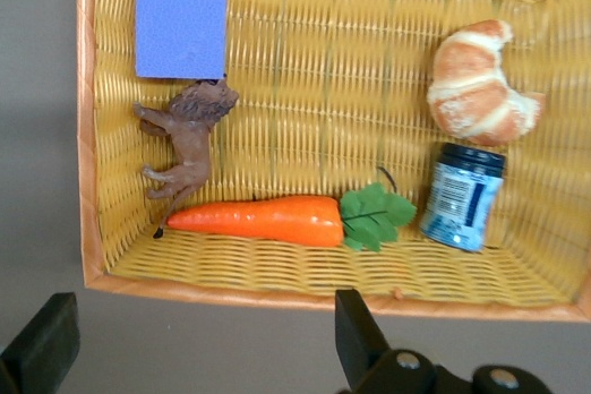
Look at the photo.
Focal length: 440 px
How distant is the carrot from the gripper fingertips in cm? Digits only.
19.1
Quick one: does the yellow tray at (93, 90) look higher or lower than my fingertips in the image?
higher
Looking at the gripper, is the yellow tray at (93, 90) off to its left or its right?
left
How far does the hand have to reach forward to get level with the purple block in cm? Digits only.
14.3
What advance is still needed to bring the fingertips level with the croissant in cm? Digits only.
16.7
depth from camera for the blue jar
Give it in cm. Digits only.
33.5
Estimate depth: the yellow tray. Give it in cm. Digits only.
30.0
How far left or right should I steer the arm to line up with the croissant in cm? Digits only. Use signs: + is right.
19.2
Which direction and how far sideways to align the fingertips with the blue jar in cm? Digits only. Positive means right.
18.7
